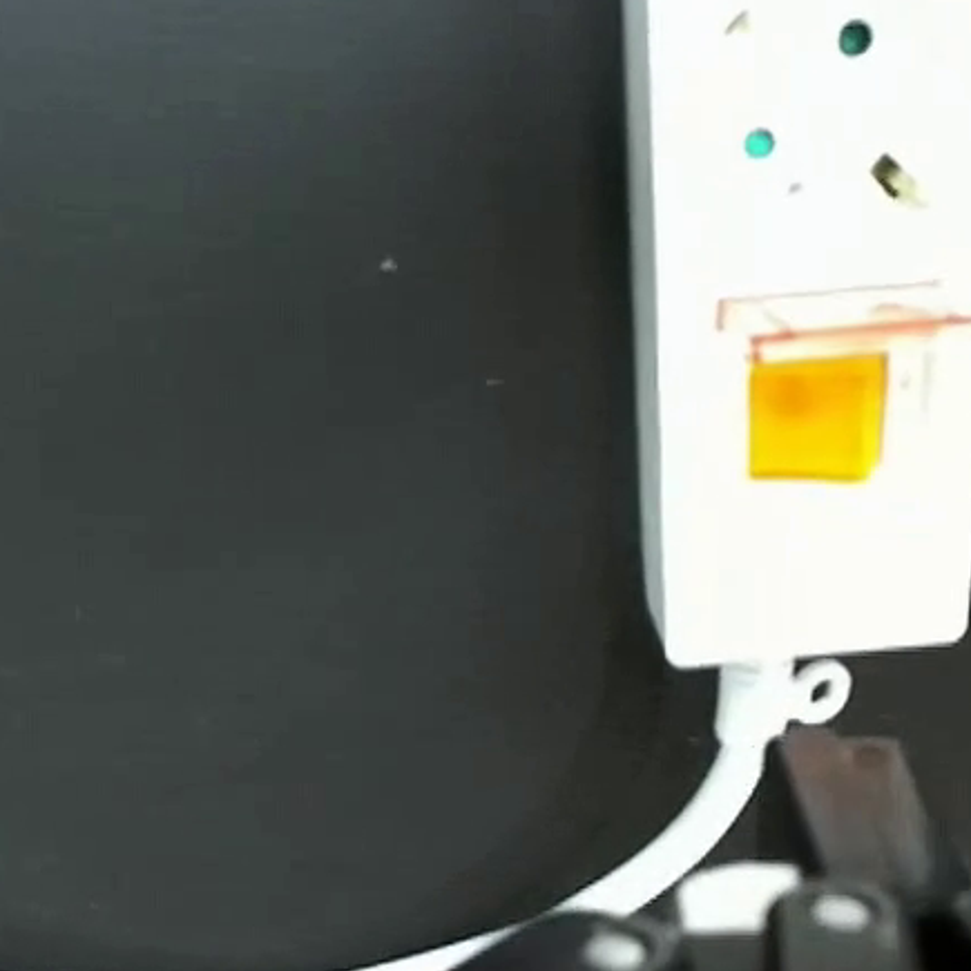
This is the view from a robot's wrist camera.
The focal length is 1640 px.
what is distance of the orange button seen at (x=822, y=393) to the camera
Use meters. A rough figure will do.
around 0.24 m
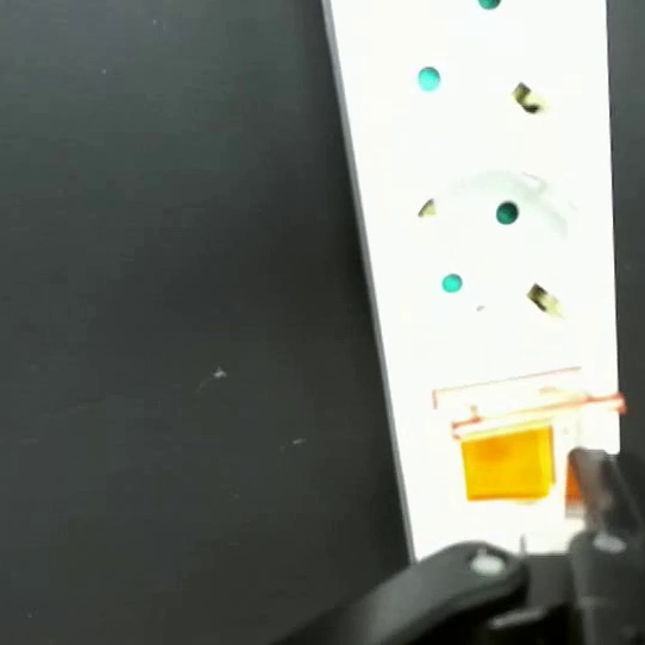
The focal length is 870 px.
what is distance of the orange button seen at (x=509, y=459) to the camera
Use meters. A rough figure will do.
around 0.19 m
